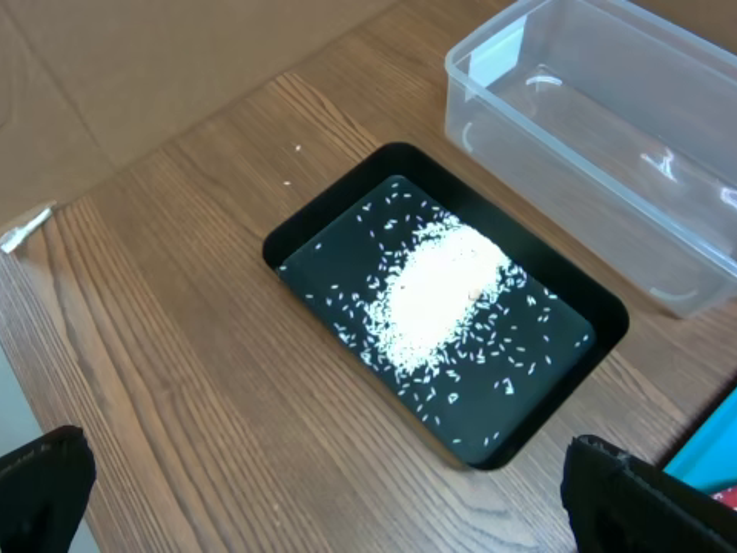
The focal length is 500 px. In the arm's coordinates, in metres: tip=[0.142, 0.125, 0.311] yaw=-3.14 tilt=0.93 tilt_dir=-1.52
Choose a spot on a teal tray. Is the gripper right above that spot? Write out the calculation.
Teal tray: at (720, 460)
Where the gripper would land: (349, 512)
Offset right in the picture ≈ 0.280 m
Offset up in the picture ≈ 0.037 m
Picture right, in the arm's axes = (cos(yaw), sin(yaw)) = (cos(-3.14), sin(-3.14)) = (-1.000, -0.002)
Picture up, in the arm's axes = (-sin(yaw), cos(yaw)) = (0.002, -1.000)
Move = offset right × picture right + offset up × picture up = 0.280 × (-1.000, -0.002) + 0.037 × (0.002, -1.000) = (-0.280, -0.038) m
New position = tip + move = (0.142, 0.125) + (-0.280, -0.038) = (-0.138, 0.087) m
Length of the move = √((-0.280)² + (-0.038)²) = 0.283 m
Lined up (within 0.02 m)? 0.283 ≥ 0.02, so no
